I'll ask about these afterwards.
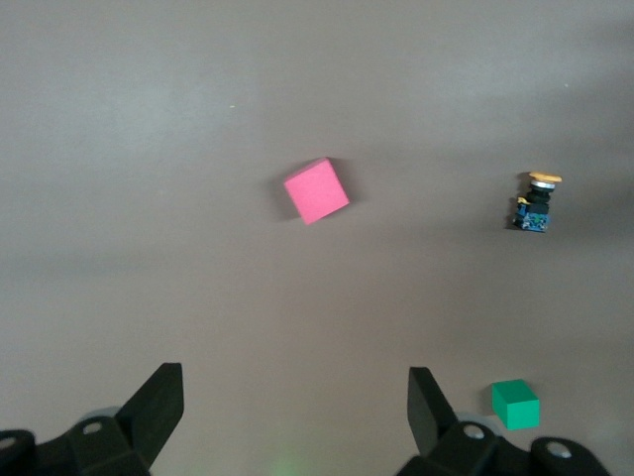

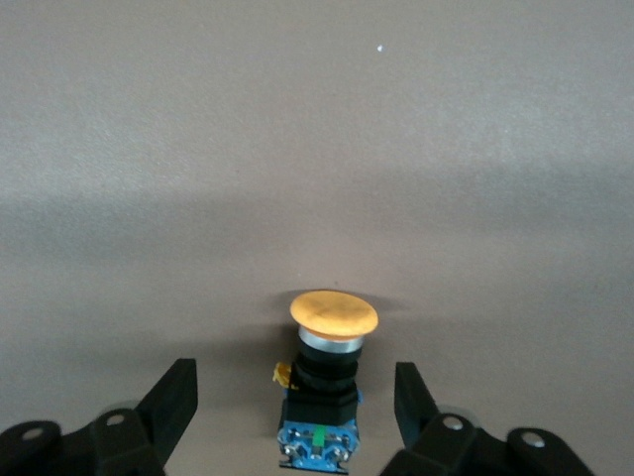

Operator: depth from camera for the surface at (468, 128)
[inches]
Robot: around 7 inches
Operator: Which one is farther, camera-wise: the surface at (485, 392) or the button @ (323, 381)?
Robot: the surface at (485, 392)
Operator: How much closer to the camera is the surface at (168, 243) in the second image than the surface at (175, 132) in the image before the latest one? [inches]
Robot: 12 inches
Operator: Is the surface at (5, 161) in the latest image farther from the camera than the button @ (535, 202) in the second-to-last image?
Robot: no
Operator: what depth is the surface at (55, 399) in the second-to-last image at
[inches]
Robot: around 23 inches
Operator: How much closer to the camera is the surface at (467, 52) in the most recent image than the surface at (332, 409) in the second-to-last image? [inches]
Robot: 18 inches
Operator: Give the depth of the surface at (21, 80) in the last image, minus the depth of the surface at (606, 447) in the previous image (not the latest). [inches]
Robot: -19 inches
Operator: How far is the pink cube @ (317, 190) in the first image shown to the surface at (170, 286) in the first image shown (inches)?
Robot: around 10 inches
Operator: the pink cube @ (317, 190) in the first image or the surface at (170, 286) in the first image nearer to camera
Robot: the pink cube @ (317, 190) in the first image
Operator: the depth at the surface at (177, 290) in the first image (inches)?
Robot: around 22 inches
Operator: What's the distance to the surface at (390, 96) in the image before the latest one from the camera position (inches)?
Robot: around 19 inches
